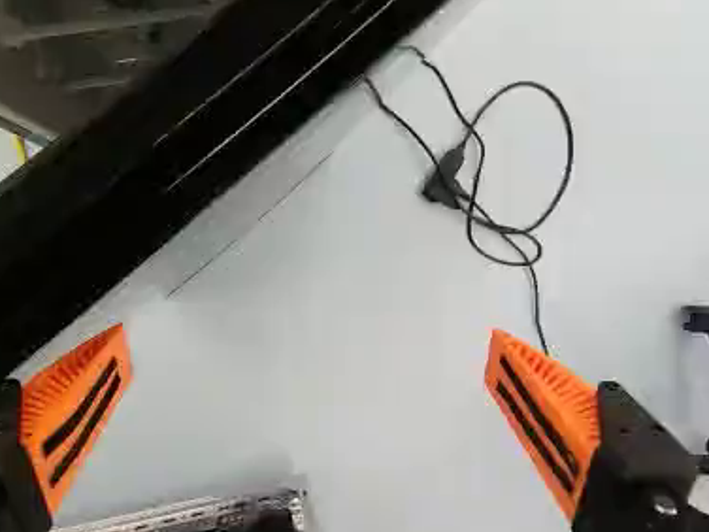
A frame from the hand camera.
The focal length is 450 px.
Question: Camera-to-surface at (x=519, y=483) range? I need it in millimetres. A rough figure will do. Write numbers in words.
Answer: one thousand ninety-one millimetres

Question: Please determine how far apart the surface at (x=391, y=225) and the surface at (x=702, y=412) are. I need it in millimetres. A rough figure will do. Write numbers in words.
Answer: nine hundred twelve millimetres

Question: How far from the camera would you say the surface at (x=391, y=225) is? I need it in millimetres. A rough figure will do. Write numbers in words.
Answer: nine hundred eighty-three millimetres

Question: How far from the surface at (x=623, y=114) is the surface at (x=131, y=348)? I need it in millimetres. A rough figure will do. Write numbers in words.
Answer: one thousand two hundred eight millimetres

